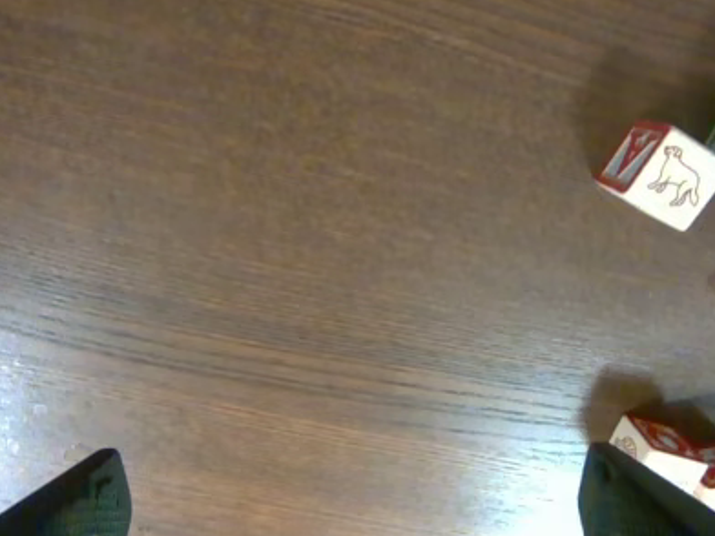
[request] Let's figure out how wide the pale wooden block at pixel (663, 174) is. Use a full sentence.
[reply] The true width of the pale wooden block at pixel (663, 174) is 4.0 cm.
